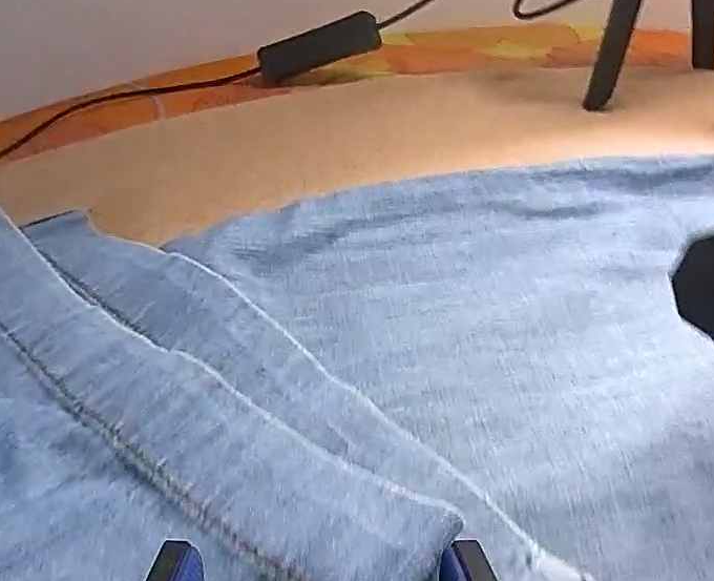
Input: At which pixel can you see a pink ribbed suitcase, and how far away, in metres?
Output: I can't see the pink ribbed suitcase here.
Input: What is the depth value of the leg hems near column 166, row 416? [metres] Reply in plain English.
Output: Looking through the camera, the leg hems near column 166, row 416 are about 0.158 metres away.
